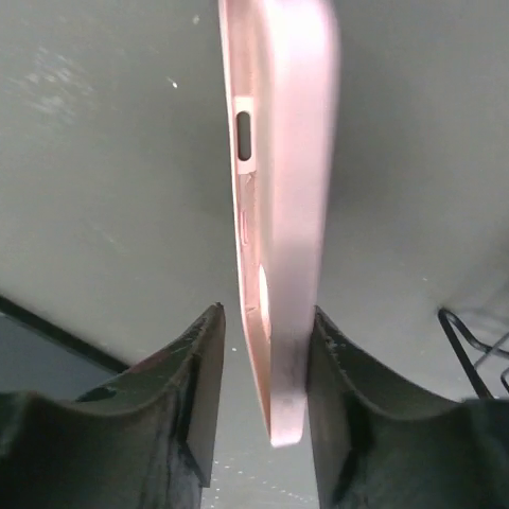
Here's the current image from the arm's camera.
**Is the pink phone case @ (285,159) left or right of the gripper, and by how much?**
0.6 cm right

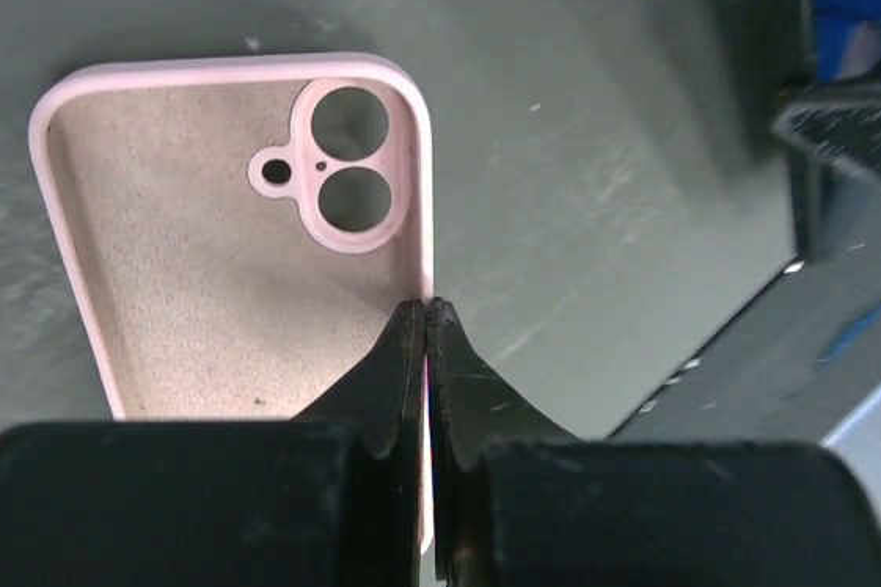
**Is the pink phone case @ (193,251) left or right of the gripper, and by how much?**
5.2 cm left

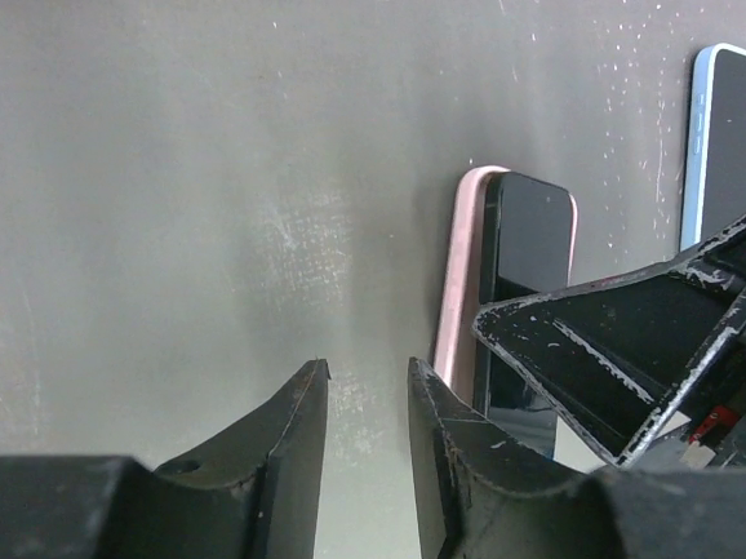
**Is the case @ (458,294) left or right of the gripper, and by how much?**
4.4 cm right

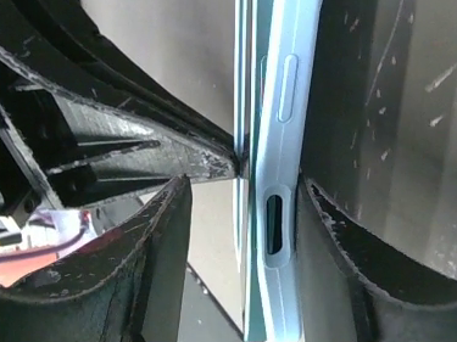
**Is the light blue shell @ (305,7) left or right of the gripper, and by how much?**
1.6 cm right

